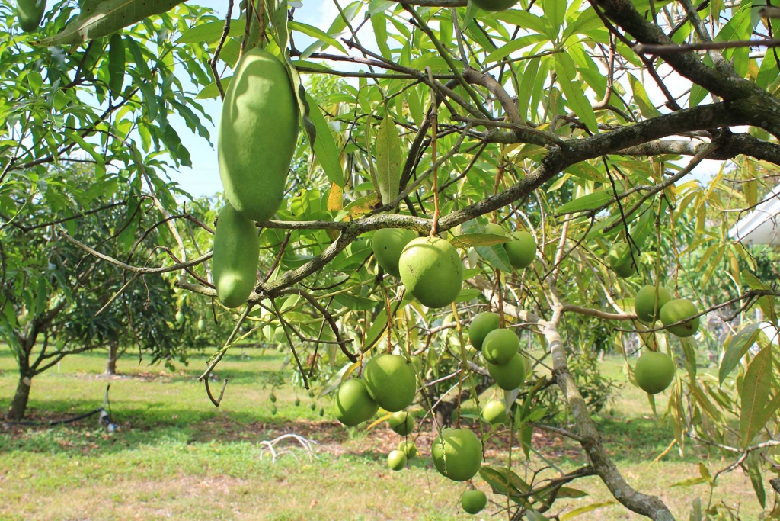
Range to the narrow mango leaf at (755, 395)?
A) 338.4 centimetres B) 201.4 centimetres C) 119.9 centimetres
-> C
When you look at this picture and think about how far things are from the camera, which would you say is nearer, the large elongated mango at (257, 135) or the surface at (228, 229)?
A) the large elongated mango at (257, 135) B) the surface at (228, 229)
-> A
Looking at this photo, what's the depth of the surface at (234, 258)?
A) 47.9 centimetres B) 78.3 centimetres
-> B
What is the depth value of the surface at (95, 11)?
A) 42.8 centimetres B) 25.6 centimetres C) 71.7 centimetres D) 15.3 centimetres
-> C
please estimate depth for the surface at (420, 266)
A) 56.2 centimetres B) 86.9 centimetres
-> B
